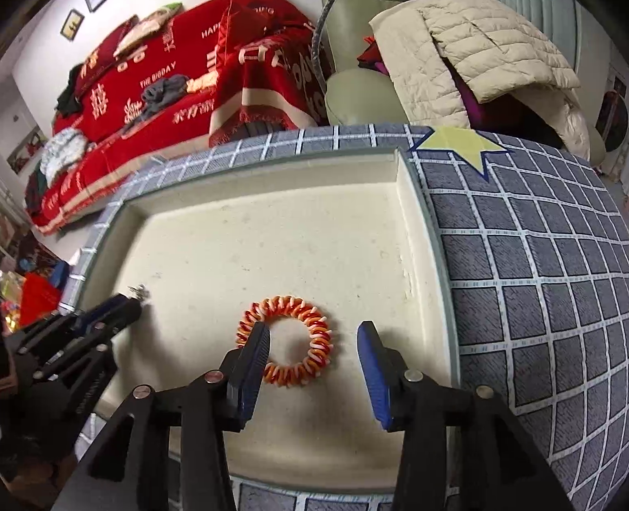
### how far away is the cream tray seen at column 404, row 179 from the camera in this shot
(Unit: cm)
16.8cm

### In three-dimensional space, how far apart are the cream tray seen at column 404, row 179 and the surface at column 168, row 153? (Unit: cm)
98.7cm

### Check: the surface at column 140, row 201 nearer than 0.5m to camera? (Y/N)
Y

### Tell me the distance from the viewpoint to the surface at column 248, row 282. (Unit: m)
0.168m

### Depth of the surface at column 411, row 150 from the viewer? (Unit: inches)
8.8in

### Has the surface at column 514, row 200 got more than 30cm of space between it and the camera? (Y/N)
N

